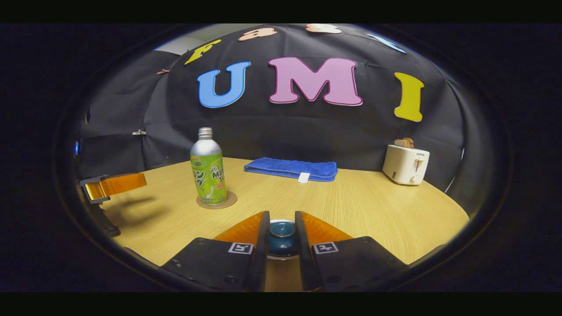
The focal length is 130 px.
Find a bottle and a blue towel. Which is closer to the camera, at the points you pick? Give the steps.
Bottle: at (205, 154), depth ≈ 20.4 cm
Blue towel: at (286, 168), depth ≈ 49.6 cm
Compare the depths: 20.4 < 49.6
Closer: bottle
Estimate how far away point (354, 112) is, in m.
0.407
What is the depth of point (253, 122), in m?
0.545
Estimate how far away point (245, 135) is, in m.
0.591
